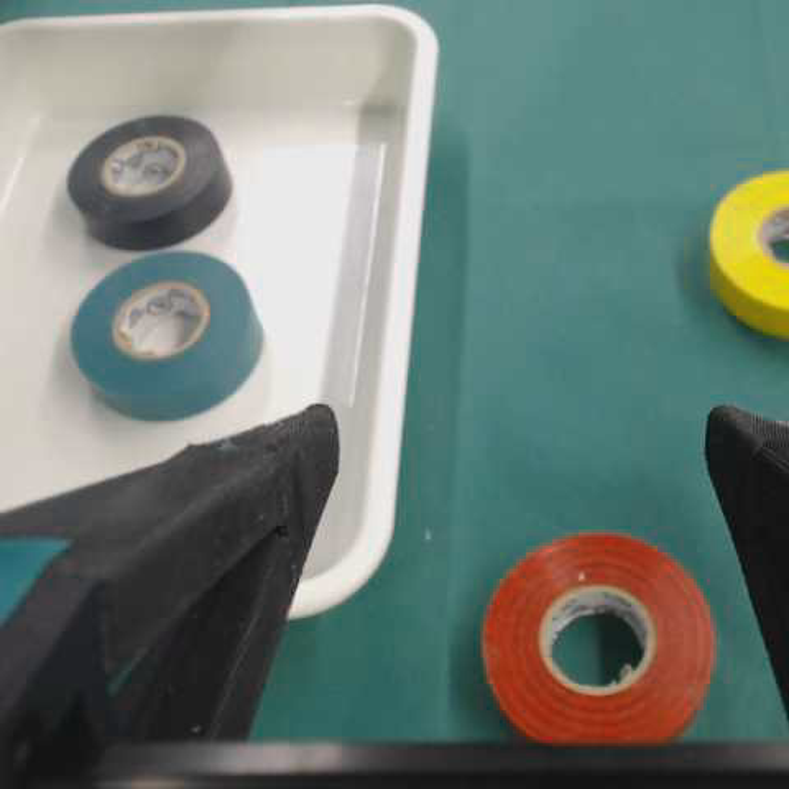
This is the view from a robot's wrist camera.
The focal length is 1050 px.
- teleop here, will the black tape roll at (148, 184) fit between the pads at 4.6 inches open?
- yes
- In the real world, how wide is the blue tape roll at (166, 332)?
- 2.7 inches
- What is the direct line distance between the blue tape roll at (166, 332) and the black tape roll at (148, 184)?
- 3.1 inches
